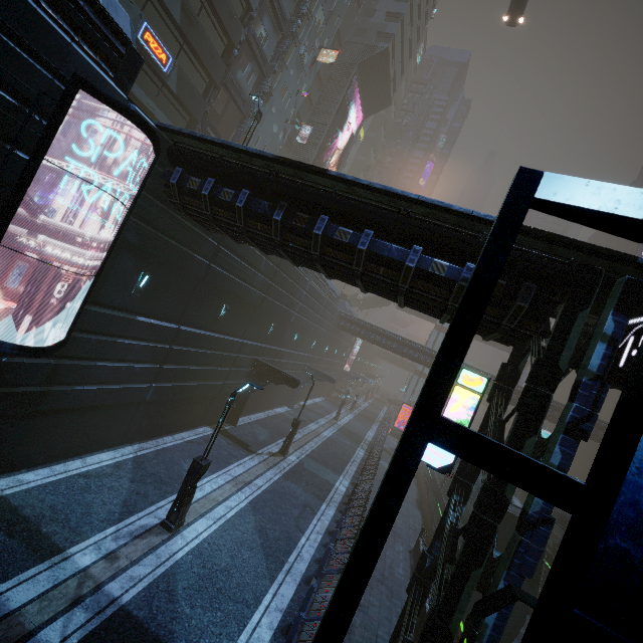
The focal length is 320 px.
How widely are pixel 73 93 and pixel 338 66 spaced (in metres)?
45.4

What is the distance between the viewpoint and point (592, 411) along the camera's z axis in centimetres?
668

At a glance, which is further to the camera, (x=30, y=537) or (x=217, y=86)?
(x=217, y=86)

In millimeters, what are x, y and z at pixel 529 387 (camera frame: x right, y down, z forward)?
(4597, 1451, 7090)

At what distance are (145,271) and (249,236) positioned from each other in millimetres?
4372

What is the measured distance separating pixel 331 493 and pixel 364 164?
235 feet

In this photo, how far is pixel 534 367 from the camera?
23.6 ft

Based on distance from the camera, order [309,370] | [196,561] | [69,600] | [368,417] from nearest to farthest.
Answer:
1. [69,600]
2. [196,561]
3. [309,370]
4. [368,417]

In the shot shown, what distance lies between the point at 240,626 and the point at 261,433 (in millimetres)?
14758

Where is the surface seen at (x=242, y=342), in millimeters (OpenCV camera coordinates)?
(-4979, 1300, 20297)

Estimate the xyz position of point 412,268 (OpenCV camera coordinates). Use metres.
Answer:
(2.28, -1.33, 8.08)

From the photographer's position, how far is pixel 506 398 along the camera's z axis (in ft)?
30.9

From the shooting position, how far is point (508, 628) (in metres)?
12.6

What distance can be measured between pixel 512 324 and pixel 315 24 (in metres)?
41.3

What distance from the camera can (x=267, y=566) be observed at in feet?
37.2

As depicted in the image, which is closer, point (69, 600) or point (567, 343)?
point (567, 343)

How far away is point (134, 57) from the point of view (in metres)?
9.03

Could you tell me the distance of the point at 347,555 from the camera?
12.8 metres

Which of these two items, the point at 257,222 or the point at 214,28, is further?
the point at 214,28

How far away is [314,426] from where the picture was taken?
3147 centimetres

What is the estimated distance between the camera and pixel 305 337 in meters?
31.5

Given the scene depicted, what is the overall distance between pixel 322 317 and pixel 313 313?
11.8 feet

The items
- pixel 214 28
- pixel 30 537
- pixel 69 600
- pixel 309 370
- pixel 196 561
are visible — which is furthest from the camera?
pixel 309 370
